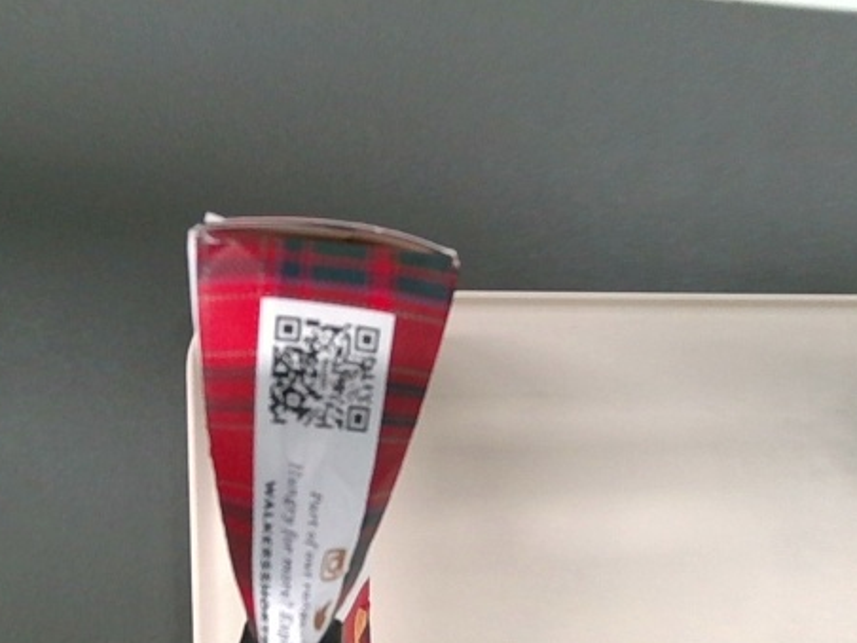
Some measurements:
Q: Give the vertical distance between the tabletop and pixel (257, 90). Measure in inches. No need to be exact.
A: 0
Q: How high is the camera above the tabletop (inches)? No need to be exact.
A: 13
